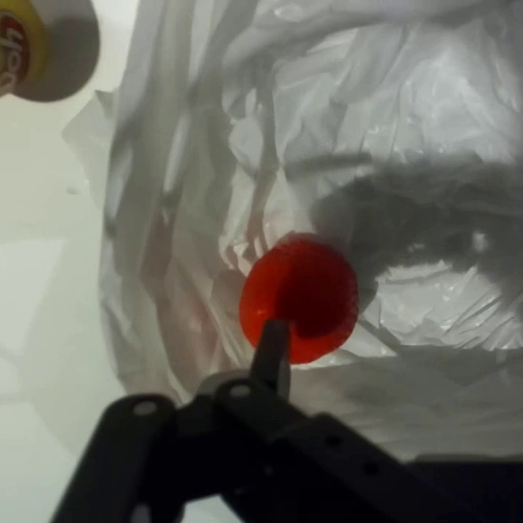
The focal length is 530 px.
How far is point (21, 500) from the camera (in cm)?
33.1
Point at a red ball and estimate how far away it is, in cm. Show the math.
Pixel: (306, 283)
Opposite edges: (247, 275), (355, 321)
Span in the image = √((355 − 247)² + (321 − 275)²) = 117 px
Real span ≈ 4.1 cm
Depth = focal length × real span / span in the image = 530 × 4.1 / 117 = 18.6 cm
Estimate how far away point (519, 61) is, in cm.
15.9
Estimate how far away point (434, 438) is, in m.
0.220
